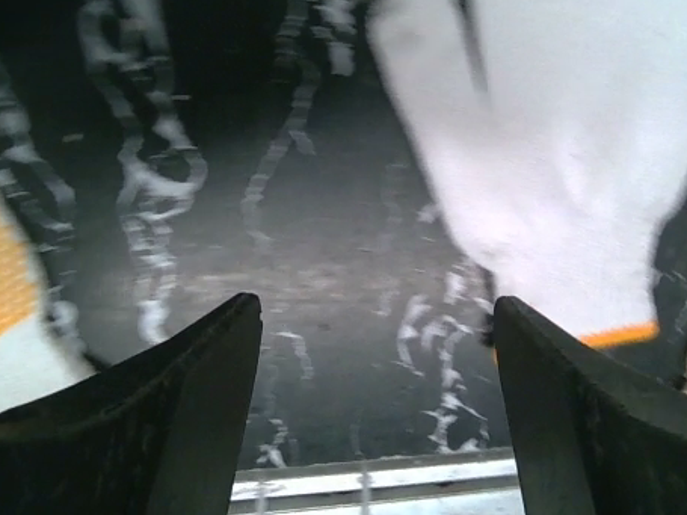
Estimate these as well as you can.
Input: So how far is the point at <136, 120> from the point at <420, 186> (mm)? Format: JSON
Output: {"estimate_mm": 109}
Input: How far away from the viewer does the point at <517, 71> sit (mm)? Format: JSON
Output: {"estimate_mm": 221}
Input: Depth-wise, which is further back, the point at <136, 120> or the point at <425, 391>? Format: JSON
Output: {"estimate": "point at <425, 391>"}
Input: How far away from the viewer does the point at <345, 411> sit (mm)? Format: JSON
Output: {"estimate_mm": 269}
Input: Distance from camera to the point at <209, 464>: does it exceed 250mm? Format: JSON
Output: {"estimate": false}
